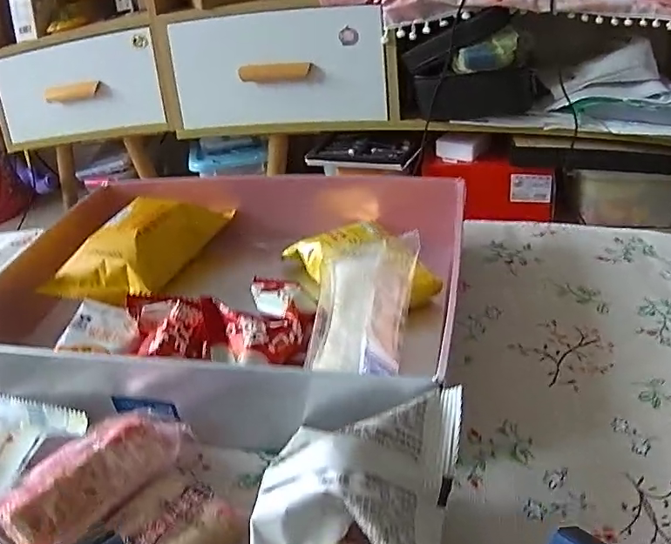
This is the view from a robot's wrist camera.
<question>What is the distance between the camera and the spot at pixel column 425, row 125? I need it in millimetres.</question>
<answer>About 1050 mm.</answer>
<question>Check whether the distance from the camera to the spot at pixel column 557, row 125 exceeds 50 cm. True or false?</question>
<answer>True.</answer>
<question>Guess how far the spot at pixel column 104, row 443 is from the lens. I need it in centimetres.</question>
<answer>About 22.5 cm.</answer>
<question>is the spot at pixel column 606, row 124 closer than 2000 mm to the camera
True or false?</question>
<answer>True.</answer>
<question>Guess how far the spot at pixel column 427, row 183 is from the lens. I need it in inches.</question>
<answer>About 15.6 in.</answer>
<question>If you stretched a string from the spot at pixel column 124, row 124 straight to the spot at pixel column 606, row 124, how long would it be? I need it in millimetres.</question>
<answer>About 833 mm.</answer>
